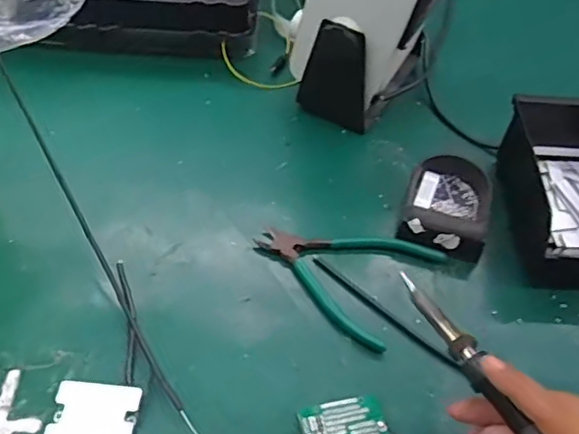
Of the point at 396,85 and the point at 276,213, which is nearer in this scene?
the point at 276,213

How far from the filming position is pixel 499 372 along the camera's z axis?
35.6 cm

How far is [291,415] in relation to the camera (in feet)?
1.508

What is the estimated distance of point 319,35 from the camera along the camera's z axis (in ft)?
1.868

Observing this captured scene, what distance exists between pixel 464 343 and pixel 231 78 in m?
0.415

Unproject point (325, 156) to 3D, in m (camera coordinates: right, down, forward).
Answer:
(0.036, -0.061, 0.619)

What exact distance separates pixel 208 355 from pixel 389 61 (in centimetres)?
31.4

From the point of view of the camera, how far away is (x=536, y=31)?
34.44 inches

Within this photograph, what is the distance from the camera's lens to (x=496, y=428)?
0.368 m

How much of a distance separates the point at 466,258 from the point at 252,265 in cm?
19.0

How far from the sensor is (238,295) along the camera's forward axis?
51.9cm

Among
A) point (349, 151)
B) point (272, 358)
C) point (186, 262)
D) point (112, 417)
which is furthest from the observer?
point (349, 151)

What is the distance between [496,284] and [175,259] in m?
0.282

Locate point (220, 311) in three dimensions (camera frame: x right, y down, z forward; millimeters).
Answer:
(-57, 78, 509)

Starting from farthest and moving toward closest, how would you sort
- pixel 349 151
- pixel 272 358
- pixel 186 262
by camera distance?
pixel 349 151 > pixel 186 262 > pixel 272 358

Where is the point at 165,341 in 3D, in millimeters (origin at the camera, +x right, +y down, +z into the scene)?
(-97, 97, 480)

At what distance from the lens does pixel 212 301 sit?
513 mm

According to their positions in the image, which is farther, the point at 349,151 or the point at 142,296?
the point at 349,151

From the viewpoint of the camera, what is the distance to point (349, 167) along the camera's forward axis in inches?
24.04

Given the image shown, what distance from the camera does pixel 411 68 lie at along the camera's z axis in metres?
0.690

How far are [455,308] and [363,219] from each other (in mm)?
114

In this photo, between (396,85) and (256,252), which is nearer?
(256,252)

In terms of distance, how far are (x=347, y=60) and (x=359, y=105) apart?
0.054 meters
